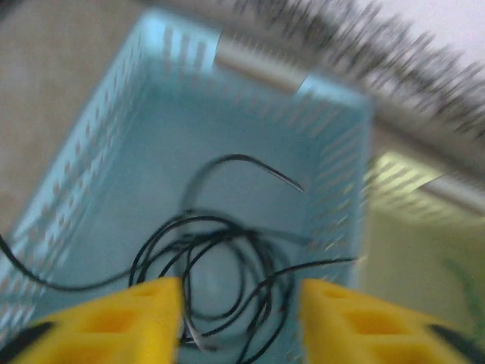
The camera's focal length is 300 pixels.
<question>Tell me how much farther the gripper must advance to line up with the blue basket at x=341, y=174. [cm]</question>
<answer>17</answer>
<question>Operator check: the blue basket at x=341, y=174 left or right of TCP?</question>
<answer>right</answer>
